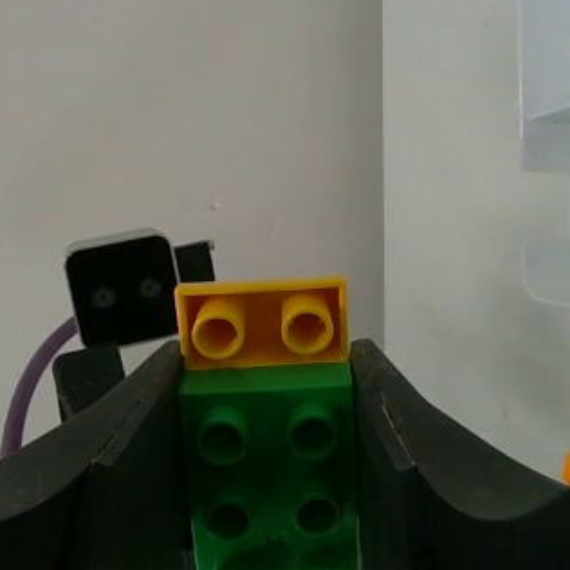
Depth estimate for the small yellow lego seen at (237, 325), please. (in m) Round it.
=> 0.12 m
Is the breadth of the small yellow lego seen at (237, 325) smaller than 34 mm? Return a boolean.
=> true
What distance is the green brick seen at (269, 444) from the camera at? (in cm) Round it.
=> 12 cm
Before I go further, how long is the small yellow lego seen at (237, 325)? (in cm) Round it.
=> 3 cm
